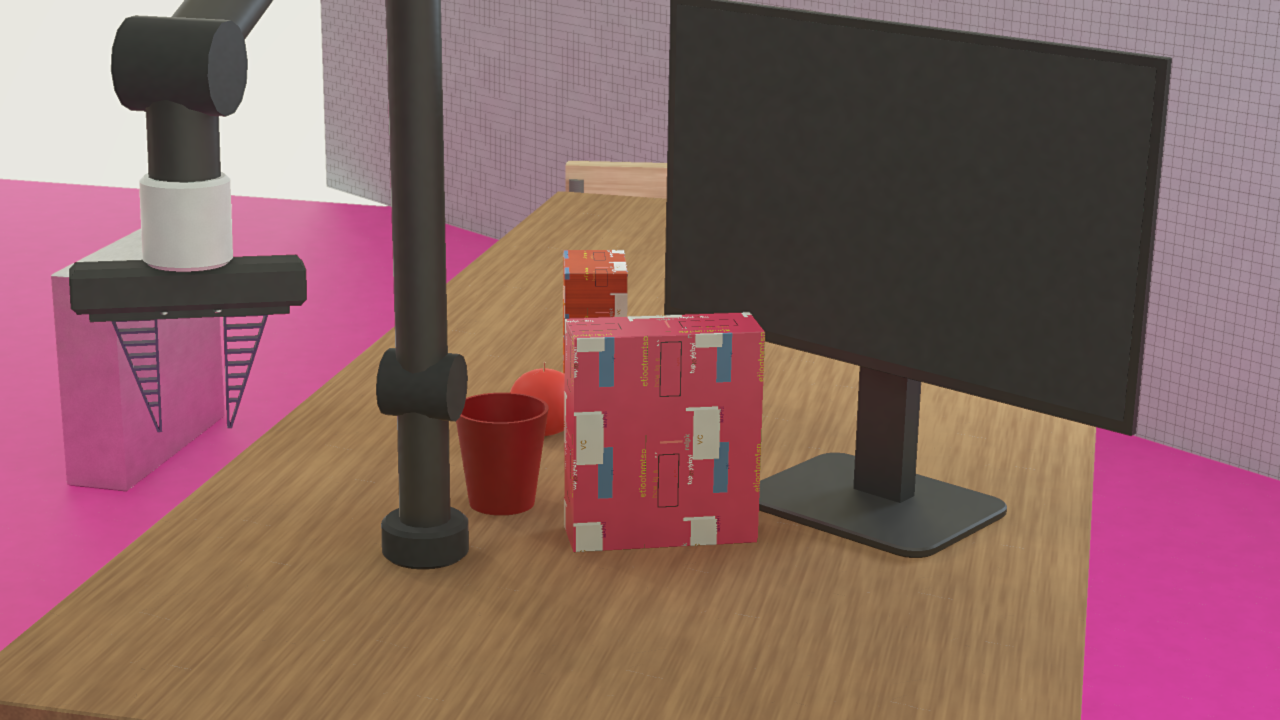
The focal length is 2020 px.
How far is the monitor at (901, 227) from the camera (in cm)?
183.8
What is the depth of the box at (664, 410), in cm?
187.1
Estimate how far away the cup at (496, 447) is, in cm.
203.6
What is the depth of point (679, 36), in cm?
198.6
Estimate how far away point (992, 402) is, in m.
2.269
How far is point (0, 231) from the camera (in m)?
6.507
